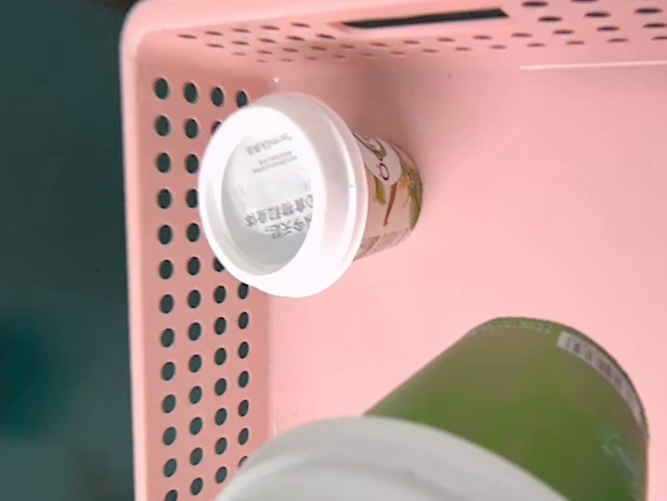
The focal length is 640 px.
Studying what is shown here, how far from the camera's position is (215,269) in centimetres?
33.6

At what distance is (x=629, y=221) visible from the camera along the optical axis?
244 mm

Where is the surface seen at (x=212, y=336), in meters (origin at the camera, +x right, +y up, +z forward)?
(-0.057, -0.040, 0.317)

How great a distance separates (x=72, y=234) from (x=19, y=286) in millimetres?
81

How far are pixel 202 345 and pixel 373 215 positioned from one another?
0.112 meters

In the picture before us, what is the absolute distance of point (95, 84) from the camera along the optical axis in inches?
17.51

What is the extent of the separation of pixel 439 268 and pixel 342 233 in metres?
0.075

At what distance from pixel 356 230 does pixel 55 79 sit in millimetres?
324

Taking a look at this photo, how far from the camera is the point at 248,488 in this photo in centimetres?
8.1

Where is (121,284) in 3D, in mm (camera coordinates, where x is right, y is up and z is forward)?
(-139, -22, 438)

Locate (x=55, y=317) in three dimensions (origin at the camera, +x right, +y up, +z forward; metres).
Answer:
(-0.201, -0.048, 0.485)

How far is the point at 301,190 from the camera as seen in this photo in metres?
0.244

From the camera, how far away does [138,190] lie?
0.926ft

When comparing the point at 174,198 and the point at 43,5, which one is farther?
the point at 43,5

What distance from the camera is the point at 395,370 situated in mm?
310

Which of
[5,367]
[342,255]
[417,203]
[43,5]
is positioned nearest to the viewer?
[342,255]

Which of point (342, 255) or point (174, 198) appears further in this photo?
point (174, 198)

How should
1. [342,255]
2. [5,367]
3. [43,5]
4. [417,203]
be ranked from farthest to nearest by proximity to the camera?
[5,367], [43,5], [417,203], [342,255]

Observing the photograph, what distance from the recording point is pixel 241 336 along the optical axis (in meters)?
0.326

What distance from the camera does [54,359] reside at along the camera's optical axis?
490 mm

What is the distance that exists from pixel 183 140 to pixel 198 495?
16.2 centimetres

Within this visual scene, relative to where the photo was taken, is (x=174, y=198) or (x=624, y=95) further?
(x=174, y=198)

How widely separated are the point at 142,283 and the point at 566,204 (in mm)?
184
